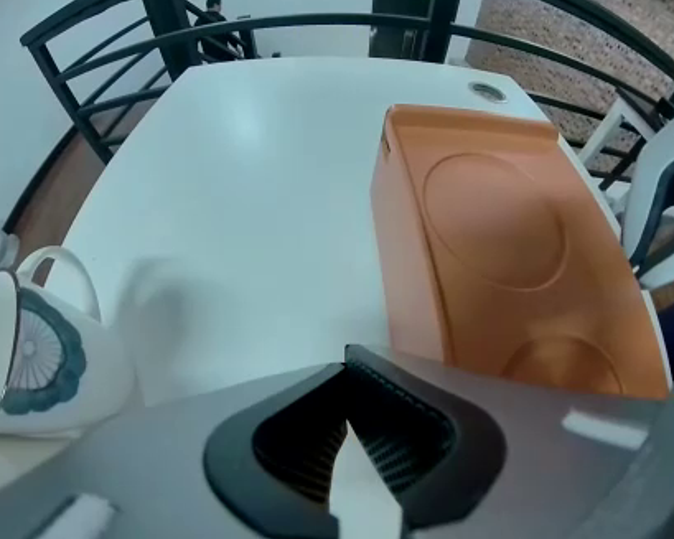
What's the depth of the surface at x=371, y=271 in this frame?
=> 17.2cm from the camera.
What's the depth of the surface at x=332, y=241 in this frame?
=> 18.1cm from the camera.
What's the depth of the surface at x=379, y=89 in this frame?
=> 27.8cm from the camera.
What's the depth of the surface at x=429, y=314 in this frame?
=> 9.4cm from the camera.
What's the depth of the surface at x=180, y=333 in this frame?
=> 15.0cm from the camera.
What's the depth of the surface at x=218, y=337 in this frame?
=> 15.1cm from the camera.
